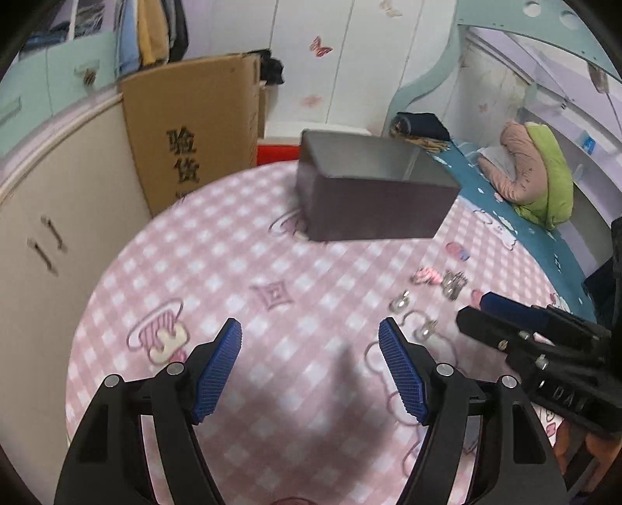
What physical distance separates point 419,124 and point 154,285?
1468mm

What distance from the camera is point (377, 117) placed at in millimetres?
1326

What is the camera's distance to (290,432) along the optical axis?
0.114 metres

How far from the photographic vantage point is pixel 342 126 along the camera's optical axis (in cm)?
134.1

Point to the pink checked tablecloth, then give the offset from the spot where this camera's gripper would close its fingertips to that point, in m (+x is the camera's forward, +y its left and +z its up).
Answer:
(241,249), offset (0.068, 0.060, 0.044)

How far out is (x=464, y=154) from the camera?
134.4cm

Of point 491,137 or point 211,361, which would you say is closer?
point 211,361

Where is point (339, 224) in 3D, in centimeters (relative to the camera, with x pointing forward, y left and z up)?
(20.2, -2.2, 3.1)

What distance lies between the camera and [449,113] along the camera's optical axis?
1.260m

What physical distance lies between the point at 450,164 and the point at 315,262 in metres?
1.365

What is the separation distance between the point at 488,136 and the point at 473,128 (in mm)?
191

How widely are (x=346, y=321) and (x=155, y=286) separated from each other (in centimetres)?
15.1

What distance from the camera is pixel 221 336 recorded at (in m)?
0.094

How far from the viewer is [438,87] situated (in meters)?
1.120

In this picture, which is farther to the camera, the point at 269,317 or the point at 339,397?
the point at 269,317

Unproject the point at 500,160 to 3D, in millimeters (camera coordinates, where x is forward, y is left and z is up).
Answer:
(1058, -1168, 623)

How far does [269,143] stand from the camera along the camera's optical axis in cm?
110.4

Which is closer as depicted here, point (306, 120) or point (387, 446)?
point (387, 446)
